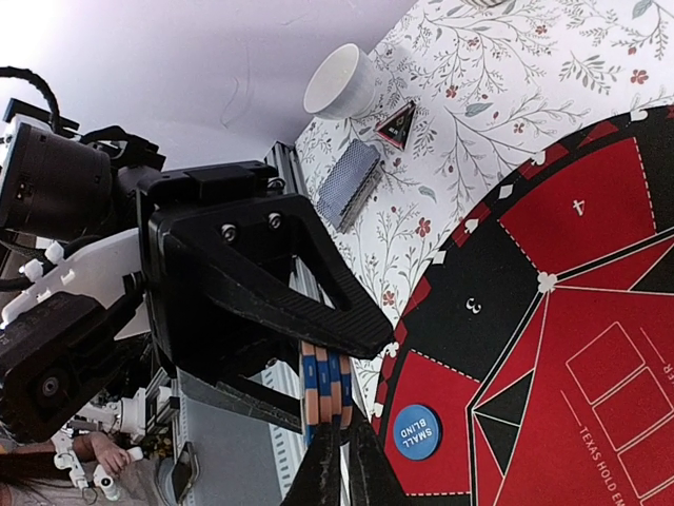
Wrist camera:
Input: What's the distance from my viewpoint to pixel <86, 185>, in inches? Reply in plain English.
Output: Seen from the camera, pixel <86, 185> lies at a depth of 6.0 inches.
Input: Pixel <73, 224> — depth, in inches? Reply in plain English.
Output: The depth of pixel <73, 224> is 5.9 inches.
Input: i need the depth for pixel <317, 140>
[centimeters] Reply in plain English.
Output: In camera coordinates, pixel <317, 140> has a depth of 56.6 centimeters.
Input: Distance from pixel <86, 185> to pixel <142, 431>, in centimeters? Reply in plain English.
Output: The straight-line distance between pixel <142, 431> and pixel <86, 185> is 99.4 centimeters.
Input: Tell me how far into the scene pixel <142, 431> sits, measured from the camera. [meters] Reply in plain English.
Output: Pixel <142, 431> lies at roughly 0.846 meters from the camera.
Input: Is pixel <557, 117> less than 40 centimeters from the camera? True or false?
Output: true
